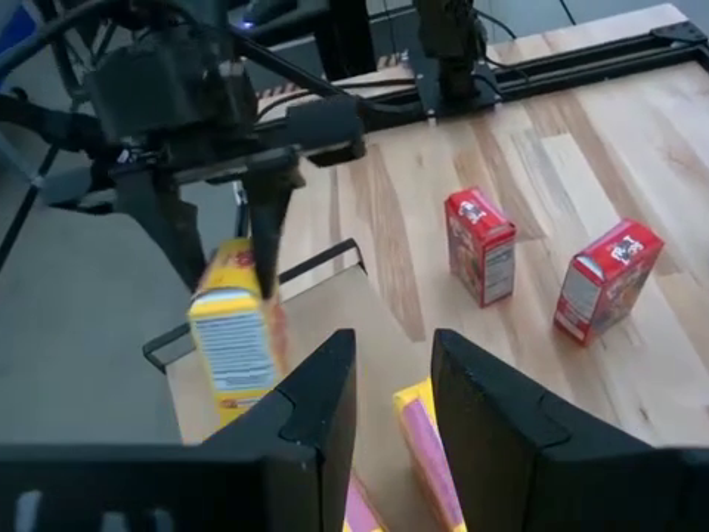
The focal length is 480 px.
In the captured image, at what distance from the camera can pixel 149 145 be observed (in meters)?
0.260

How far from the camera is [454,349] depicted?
9.2cm

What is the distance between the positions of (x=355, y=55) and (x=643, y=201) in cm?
76.3

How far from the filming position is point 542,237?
60.3 cm

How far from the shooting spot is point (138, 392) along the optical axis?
5.235 feet

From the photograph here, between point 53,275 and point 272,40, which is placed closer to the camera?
point 272,40

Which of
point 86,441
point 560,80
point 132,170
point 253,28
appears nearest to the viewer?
point 132,170

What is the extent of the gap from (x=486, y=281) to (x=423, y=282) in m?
0.098

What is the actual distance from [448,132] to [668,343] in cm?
43.5

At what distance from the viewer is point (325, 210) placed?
711 millimetres

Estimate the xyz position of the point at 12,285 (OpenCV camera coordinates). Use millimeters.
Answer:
(-1516, 89, 2080)

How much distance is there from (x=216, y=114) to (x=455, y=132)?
22.70 inches

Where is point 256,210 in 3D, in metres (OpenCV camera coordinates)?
(-0.056, -0.031, 0.272)

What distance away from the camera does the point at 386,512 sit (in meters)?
0.308

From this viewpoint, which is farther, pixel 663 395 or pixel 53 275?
pixel 53 275

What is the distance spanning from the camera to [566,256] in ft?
1.900

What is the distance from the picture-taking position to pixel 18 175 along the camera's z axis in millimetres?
2403

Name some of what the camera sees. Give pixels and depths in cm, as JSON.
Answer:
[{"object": "yellow box", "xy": [421, 442], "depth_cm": 21.5}]
